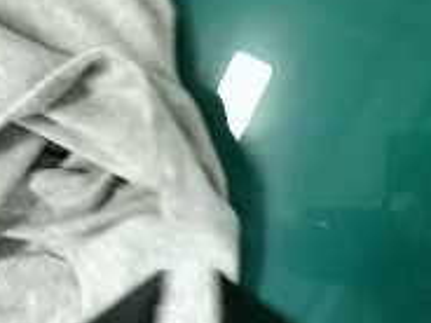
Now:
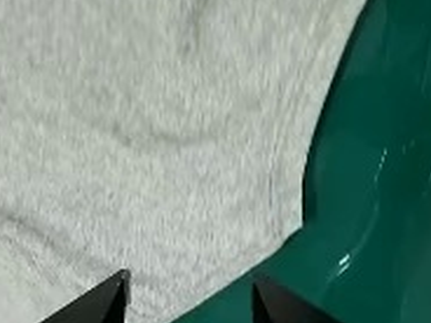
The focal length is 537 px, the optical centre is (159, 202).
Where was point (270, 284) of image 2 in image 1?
on the gripper
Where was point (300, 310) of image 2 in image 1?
on the gripper
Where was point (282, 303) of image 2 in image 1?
on the gripper
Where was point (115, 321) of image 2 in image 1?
on the gripper
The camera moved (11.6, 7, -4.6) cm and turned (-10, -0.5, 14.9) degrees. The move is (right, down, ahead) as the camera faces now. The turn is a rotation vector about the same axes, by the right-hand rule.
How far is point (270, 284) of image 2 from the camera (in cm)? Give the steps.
Match in image 1: it moves with the camera, so can't triangulate
Depth ≈ 14.8 cm
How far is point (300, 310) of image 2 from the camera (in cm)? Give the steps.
Match in image 1: it moves with the camera, so can't triangulate
Depth ≈ 13.0 cm
